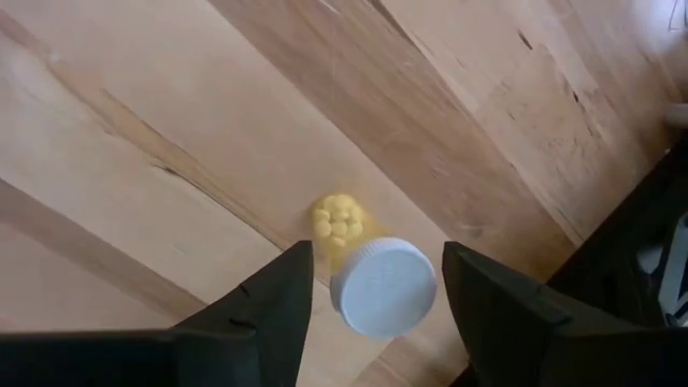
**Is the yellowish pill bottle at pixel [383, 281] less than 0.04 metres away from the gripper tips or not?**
yep

